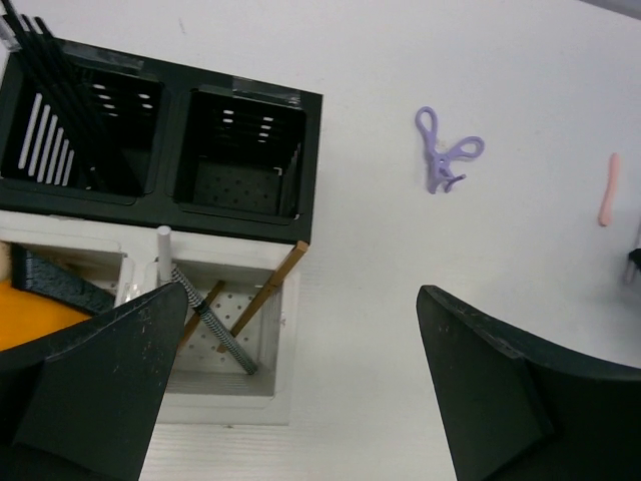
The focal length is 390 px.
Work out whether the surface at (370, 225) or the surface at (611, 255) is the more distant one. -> the surface at (611, 255)
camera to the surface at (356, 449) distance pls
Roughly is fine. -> 36 centimetres
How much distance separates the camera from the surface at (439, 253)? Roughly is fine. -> 41 centimetres
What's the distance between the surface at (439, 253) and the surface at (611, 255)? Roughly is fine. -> 23 centimetres
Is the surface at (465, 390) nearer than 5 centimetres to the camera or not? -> no
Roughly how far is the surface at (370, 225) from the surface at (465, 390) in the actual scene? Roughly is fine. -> 30 centimetres
